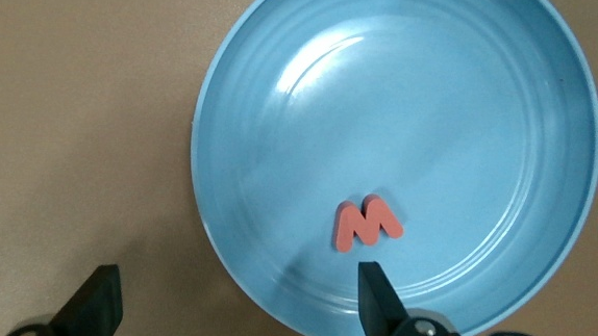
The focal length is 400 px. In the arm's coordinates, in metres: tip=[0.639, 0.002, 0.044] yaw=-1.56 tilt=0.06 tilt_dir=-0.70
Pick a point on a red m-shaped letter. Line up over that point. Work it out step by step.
Red m-shaped letter: pixel (351, 224)
Going straight down, the gripper lands at: (241, 240)
Offset right in the image ≈ 0.056 m
Offset up in the image ≈ 0.004 m
Image right, in the arm's axes = (cos(yaw), sin(yaw)) = (cos(-1.56), sin(-1.56)) = (0.011, -1.000)
Image up, in the arm's axes = (-sin(yaw), cos(yaw)) = (1.000, 0.011)
Move = offset right * image right + offset up * image up = 0.056 * (0.011, -1.000) + 0.004 * (1.000, 0.011) = (0.005, -0.056) m
Goal = tip + move = (0.639, 0.002) + (0.005, -0.056) = (0.644, -0.054) m
Distance to move = sqrt(0.005^2 + (-0.056)^2) = 0.056 m
Lined up already (within 0.02 m)? 0.056 >= 0.02, so no
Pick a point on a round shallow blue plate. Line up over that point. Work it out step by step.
Round shallow blue plate: pixel (402, 71)
Going straight down, the gripper lands at: (241, 240)
Offset right in the image ≈ 0.084 m
Offset up in the image ≈ 0.082 m
Image right, in the arm's axes = (cos(yaw), sin(yaw)) = (cos(-1.56), sin(-1.56)) = (0.011, -1.000)
Image up, in the arm's axes = (-sin(yaw), cos(yaw)) = (1.000, 0.011)
Move = offset right * image right + offset up * image up = 0.084 * (0.011, -1.000) + 0.082 * (1.000, 0.011) = (0.083, -0.083) m
Goal = tip + move = (0.639, 0.002) + (0.083, -0.083) = (0.722, -0.081) m
Distance to move = sqrt(0.083^2 + (-0.083)^2) = 0.117 m
Lined up already (within 0.02 m)? 0.117 >= 0.02, so no
